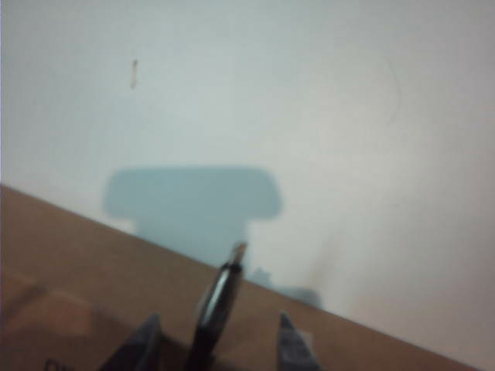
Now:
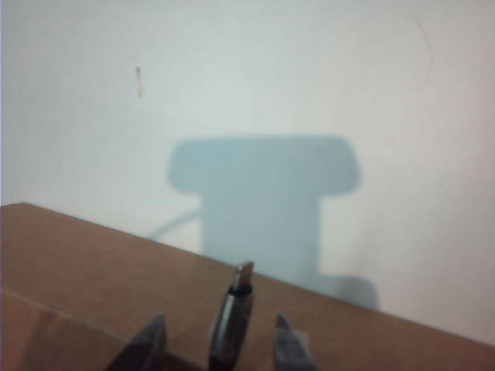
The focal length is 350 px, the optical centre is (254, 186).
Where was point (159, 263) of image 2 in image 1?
[130, 250]
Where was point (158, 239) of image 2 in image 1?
[129, 231]
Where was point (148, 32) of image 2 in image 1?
[152, 31]
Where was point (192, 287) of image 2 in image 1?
[166, 274]
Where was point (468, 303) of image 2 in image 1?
[406, 310]
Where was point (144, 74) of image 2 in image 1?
[140, 68]
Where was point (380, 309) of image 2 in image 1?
[332, 311]
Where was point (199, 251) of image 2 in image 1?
[165, 245]
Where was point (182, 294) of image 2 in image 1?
[157, 279]
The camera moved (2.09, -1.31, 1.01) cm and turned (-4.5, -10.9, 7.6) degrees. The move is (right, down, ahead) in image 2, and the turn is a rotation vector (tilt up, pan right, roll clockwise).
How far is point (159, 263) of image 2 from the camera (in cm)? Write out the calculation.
Same point in image 1: (130, 250)
Lens distortion: small
With the camera's turn undone = (130, 250) rotated by (4.5, 10.9, -7.6) degrees = (209, 230)
Parallax in x = 209 − 159 = 50 px
Pixels from centre = 209 − 254 = -45 px
Depth = (focal length × move right − pixels from centre × move ahead) ÷ parallax = (350 × 2.09 − (-45) × 1.01) ÷ 50 = (731.5 − (-45.45)) ÷ 50 = 776.95 ÷ 50 = 15.5 cm
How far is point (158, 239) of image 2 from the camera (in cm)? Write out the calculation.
Same point in image 1: (129, 231)
Lens distortion: small
With the camera's turn undone = (129, 231) rotated by (4.5, 10.9, -7.6) degrees = (205, 213)
Parallax in x = 205 − 158 = 47 px
Pixels from centre = 205 − 254 = -49 px
Depth = (focal length × move right − pixels from centre × move ahead) ÷ parallax = (350 × 2.09 − (-49) × 1.01) ÷ 47 = (731.5 − (-49.49)) ÷ 47 = 780.99 ÷ 47 = 16.6 cm
